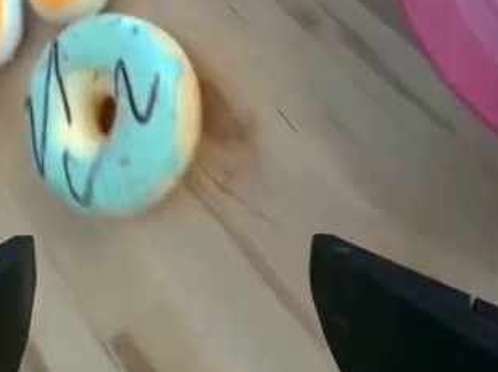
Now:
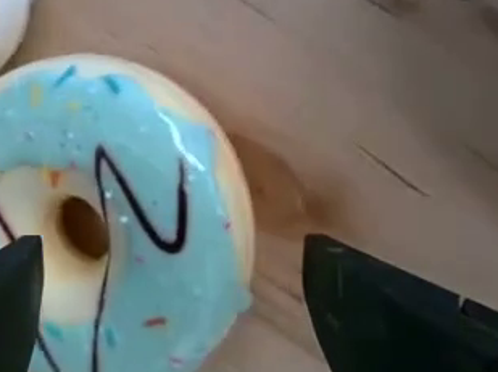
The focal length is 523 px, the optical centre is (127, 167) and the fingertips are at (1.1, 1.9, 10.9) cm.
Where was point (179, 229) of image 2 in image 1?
[148, 110]
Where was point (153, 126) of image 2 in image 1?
[150, 54]
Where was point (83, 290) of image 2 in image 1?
[95, 145]
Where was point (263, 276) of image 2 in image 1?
[201, 166]
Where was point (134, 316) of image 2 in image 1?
[115, 157]
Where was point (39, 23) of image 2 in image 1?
out of view
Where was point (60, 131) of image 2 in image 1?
[103, 49]
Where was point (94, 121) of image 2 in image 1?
[121, 46]
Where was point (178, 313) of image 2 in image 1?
[138, 159]
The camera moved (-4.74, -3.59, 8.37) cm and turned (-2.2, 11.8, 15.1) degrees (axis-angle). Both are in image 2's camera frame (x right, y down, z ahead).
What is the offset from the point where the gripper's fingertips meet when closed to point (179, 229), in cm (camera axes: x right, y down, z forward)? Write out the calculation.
Match in image 1: (148, 110)
Lens distortion: small
Without the rotation = (148, 110) rotated by (2.2, -11.8, -15.1) degrees = (22, 99)
Disparity in x = 22 - 179 = -157 px
Pixels from centre = 22 - 127 = -105 px
Depth = (focal length * move right - pixels from centre * move ahead) / disparity = (523 * (-4.74) - (-105) * 8.37) / (-157) = (-2479.02 - (-878.85)) / (-157) = -1600.17 / (-157) = 10.2 cm
Right of the camera = (x - centre x) * depth / focal length = (179 - 127) * 10.2 / 523 = 1.0 cm
Down from the camera = (y - centre y) * depth / focal length = (229 - 167) * 10.2 / 523 = 1.2 cm
Offset = (right, down, depth) - fingertips = (1.0, 1.2, 10.2) - (1.1, 1.9, 10.9) = (-0.1, -0.7, -0.7) cm
Is that point where the fingertips would close? yes
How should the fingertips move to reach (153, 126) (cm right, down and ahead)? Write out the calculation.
Match in image 1: (150, 54)
Lens distortion: small
Without the rotation = (150, 54) rotated by (2.2, -11.8, -15.1) degrees = (8, 43)
Disparity in x = 8 - 153 = -145 px
Pixels from centre = 8 - 127 = -119 px
Depth = (focal length * move right - pixels from centre * move ahead) / disparity = (523 * (-4.74) - (-119) * 8.37) / (-145) = (-2479.02 - (-996.03)) / (-145) = -1482.99 / (-145) = 10.2 cm
Right of the camera = (x - centre x) * depth / focal length = (153 - 127) * 10.2 / 523 = 0.5 cm
Down from the camera = (y - centre y) * depth / focal length = (126 - 167) * 10.2 / 523 = -0.8 cm
Offset = (right, down, depth) - fingertips = (0.5, -0.8, 10.2) - (1.1, 1.9, 10.9) = (-0.6, -2.7, -0.7) cm
Is that point where the fingertips would close? no
